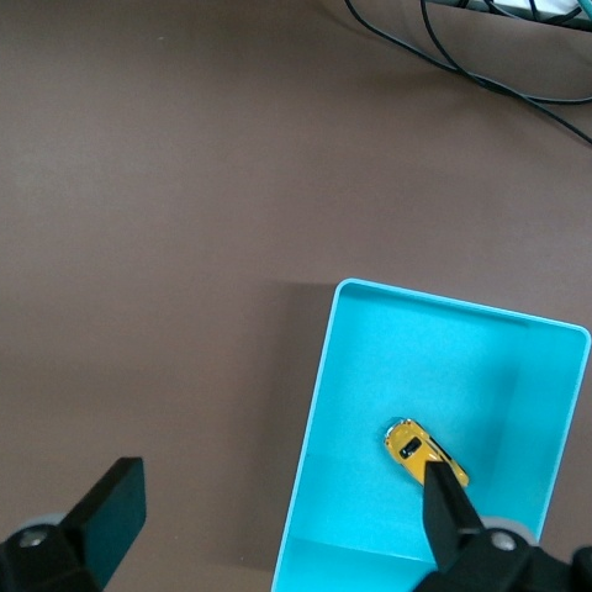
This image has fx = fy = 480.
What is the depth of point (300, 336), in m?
0.528
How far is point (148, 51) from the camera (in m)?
0.500
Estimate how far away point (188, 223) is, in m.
0.515
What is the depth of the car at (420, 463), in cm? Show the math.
Physical size ≈ 4.2 cm
Edges: (410, 474), (438, 446)
Size in the image = sqrt((438 - 410)^2 + (474 - 446)^2) = 40 px
Distance = focal length * physical size / size in the image = 480 * 4.2 / 40 = 50.4 cm
